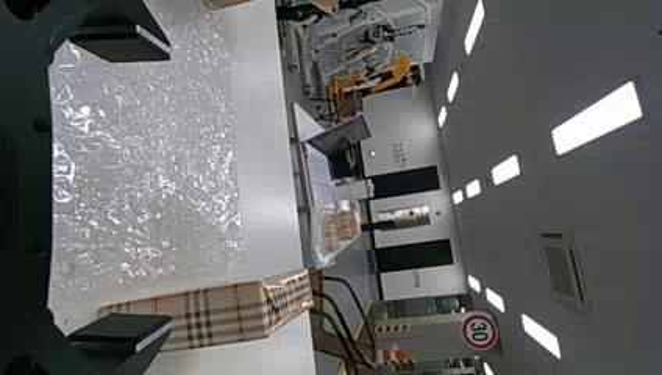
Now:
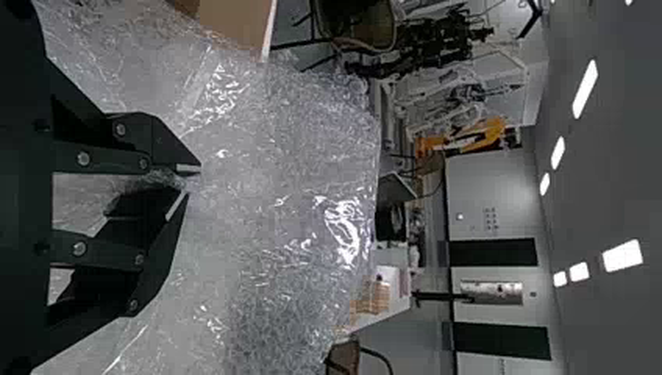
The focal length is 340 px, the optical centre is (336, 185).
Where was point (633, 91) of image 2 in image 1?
[512, 29]
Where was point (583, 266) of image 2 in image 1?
[476, 183]
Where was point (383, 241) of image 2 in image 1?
[339, 178]
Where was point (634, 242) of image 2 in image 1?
[514, 158]
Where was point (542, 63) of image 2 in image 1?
[439, 2]
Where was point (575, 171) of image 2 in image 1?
[468, 102]
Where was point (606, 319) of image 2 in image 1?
[494, 222]
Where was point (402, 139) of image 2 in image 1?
[319, 83]
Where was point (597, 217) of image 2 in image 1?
[486, 141]
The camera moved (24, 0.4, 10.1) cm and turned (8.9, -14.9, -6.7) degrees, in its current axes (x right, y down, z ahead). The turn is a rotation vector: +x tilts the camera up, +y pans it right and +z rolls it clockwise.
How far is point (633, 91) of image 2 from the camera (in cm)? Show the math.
Match in image 1: (512, 29)
Lens distortion: small
Corrected for the turn = (512, 29) rotated by (-8.9, 14.9, 6.7) degrees = (647, 95)
Shift in x = 647 - 633 = 14 px
Pixels from centre = 647 - 336 = 311 px
Depth = (focal length × move right - pixels from centre × move ahead) / shift = (340 × 24 - 311 × 10.1) / 14 = (8160 - 3141.1) / 14 = 5018.9 / 14 = 358.5 cm
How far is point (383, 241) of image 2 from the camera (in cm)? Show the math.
Match in image 1: (339, 178)
Lens distortion: small
Corrected for the turn = (339, 178) rotated by (-8.9, 14.9, 6.7) degrees = (428, 238)
Shift in x = 428 - 383 = 45 px
Pixels from centre = 428 - 336 = 92 px
Depth = (focal length × move right - pixels from centre × move ahead) / shift = (340 × 24 - 92 × 10.1) / 45 = (8160 - 929.2) / 45 = 7230.8 / 45 = 160.7 cm
